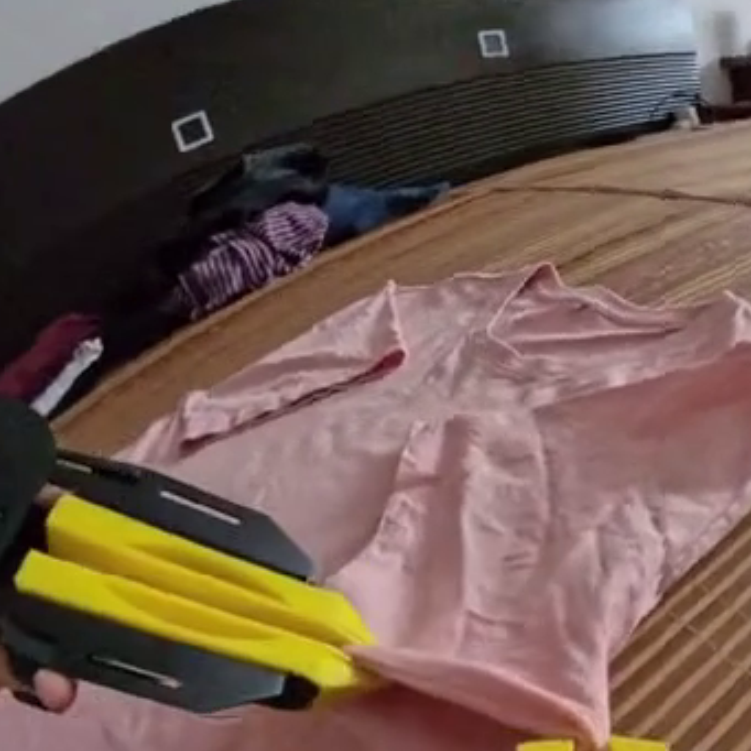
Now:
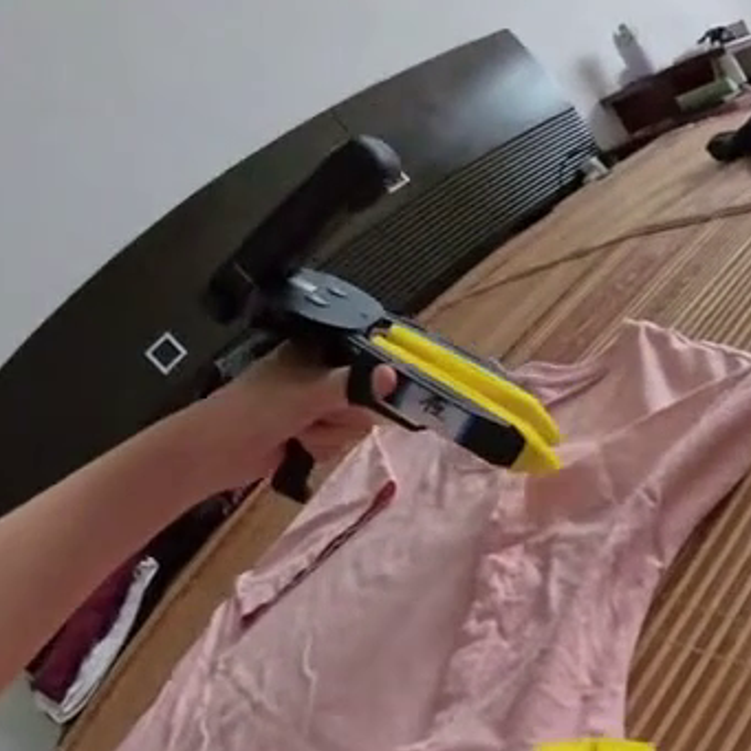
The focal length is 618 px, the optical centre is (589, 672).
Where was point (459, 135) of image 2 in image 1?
[575, 31]
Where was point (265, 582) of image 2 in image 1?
[221, 409]
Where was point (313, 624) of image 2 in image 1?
[269, 476]
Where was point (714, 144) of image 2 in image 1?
out of view
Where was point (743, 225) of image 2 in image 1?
out of view
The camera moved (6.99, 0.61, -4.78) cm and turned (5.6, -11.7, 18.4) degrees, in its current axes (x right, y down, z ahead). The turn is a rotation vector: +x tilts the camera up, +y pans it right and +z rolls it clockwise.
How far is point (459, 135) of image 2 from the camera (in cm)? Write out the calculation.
In image 1: (575, 31)
Lens distortion: too large to triangulate
Depth by eye ≈ 149.9 cm
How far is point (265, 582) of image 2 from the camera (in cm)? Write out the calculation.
In image 1: (221, 409)
Lens distortion: too large to triangulate
Depth by eye ≈ 67.8 cm
